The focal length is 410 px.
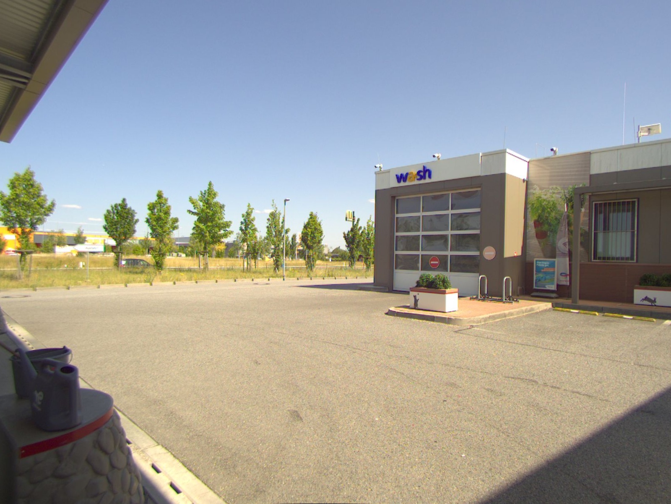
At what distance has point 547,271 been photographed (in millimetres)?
12998

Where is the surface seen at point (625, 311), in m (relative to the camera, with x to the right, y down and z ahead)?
(6.90, 1.36, 10.00)

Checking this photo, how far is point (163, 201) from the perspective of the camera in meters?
25.9

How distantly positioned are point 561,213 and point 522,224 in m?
1.22

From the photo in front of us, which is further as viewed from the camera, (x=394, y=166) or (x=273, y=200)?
(x=273, y=200)

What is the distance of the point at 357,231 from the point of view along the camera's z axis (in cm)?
4676

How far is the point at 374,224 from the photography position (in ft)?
53.6

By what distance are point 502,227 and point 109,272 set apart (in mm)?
21199

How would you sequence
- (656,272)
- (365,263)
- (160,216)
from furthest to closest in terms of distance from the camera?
(365,263), (160,216), (656,272)

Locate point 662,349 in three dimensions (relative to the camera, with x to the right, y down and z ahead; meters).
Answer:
(5.10, 1.46, 6.56)

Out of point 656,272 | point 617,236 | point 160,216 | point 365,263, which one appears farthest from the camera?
point 365,263

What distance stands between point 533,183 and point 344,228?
33138 millimetres

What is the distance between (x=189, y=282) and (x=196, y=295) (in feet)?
19.7

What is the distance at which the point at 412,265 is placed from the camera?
60.0 ft

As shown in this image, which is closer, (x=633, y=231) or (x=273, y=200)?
(x=633, y=231)

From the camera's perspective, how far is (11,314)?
363 inches

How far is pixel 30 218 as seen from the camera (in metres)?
19.8

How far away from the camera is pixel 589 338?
7197 millimetres

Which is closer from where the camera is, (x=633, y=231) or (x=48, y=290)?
(x=633, y=231)

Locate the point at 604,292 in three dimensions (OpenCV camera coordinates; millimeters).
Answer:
(7888, 1147, 12298)

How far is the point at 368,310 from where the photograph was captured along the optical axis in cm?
1008

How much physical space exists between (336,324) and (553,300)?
703 cm

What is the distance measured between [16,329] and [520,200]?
14021 mm
